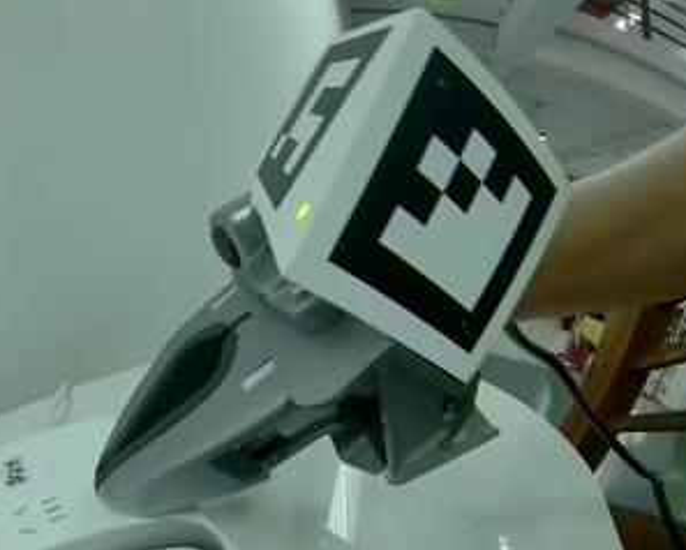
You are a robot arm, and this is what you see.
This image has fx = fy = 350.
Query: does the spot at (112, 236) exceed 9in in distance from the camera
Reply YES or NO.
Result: YES
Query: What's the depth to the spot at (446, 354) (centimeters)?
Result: 11.2cm
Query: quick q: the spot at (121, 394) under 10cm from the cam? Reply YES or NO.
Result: NO
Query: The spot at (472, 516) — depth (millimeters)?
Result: 205mm
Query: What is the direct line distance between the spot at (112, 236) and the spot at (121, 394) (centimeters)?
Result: 20.5cm
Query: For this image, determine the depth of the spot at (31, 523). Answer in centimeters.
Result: 7.8cm
